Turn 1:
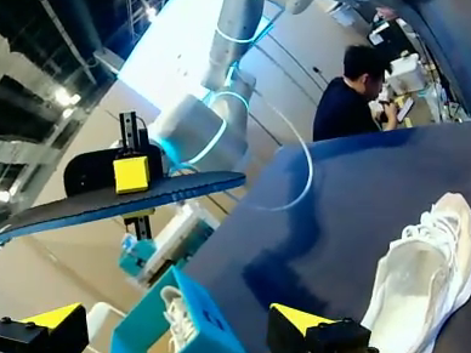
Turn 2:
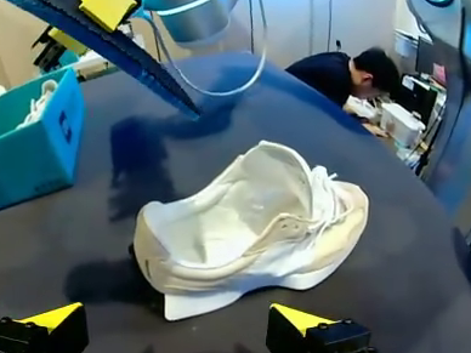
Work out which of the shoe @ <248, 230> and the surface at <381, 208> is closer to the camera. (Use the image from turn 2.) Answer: Checking the shoe @ <248, 230> against the surface at <381, 208>, the one with less depth is the shoe @ <248, 230>.
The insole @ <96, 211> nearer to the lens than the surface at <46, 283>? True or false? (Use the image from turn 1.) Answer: true
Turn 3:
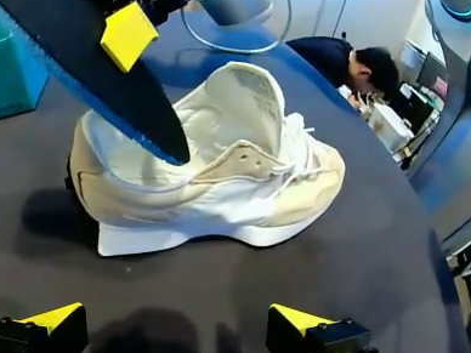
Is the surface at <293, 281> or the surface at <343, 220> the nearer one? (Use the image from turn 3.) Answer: Of the surface at <293, 281> and the surface at <343, 220>, nearest the camera position is the surface at <293, 281>.
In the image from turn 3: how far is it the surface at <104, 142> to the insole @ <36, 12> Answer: The distance separating the surface at <104, 142> and the insole @ <36, 12> is roughly 11.8 cm.
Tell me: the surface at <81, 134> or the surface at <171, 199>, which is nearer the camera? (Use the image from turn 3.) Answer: The surface at <81, 134> and the surface at <171, 199> differ in depth, and the closer of them is the surface at <81, 134>.
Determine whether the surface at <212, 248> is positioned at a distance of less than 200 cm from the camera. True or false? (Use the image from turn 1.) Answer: true
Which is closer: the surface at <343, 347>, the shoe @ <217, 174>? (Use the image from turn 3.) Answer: Between the surface at <343, 347> and the shoe @ <217, 174>, the lens is nearest to the surface at <343, 347>.
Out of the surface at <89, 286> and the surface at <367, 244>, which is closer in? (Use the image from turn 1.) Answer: Comparing the surface at <89, 286> and the surface at <367, 244>, the smaller distance from the camera belongs to the surface at <367, 244>.
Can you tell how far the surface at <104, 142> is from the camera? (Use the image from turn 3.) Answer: The surface at <104, 142> appears at a camera distance of 16.4 cm.
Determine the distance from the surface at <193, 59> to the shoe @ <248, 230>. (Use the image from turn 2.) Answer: The distance from the surface at <193, 59> to the shoe @ <248, 230> is 86.8 cm.
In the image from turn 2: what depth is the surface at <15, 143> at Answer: The camera sees the surface at <15, 143> at a depth of 28.3 cm.
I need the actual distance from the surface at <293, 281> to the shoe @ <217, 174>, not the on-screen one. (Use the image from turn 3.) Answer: The distance from the surface at <293, 281> to the shoe @ <217, 174> is 13.9 cm.
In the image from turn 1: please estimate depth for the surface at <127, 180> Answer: The distance between the lens and the surface at <127, 180> is 17.0 cm.
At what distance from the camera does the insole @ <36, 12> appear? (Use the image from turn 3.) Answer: Along the camera's viewing axis, the insole @ <36, 12> is 5.4 cm out.
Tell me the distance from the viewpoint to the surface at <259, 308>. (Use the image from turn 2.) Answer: The photo places the surface at <259, 308> at a depth of 24.8 cm.
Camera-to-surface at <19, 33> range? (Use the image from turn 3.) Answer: Measured from the camera, the surface at <19, 33> is 4.5 cm away.
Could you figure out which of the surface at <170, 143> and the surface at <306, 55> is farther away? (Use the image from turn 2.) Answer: Of the surface at <170, 143> and the surface at <306, 55>, the one sitting further away is the surface at <306, 55>.
